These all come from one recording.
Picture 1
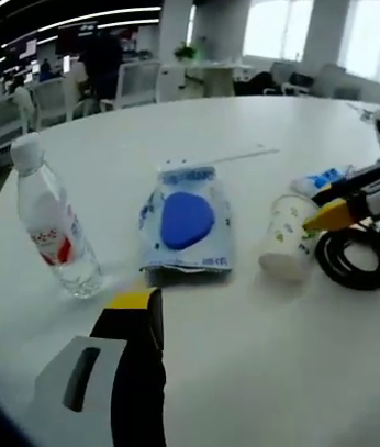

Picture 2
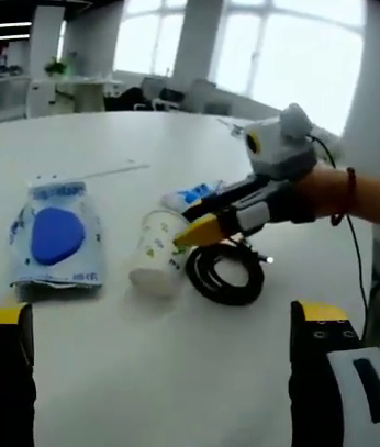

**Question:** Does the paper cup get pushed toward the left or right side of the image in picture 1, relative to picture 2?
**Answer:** right

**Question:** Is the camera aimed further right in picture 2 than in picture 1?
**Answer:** yes

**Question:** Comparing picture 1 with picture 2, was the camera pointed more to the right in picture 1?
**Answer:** no

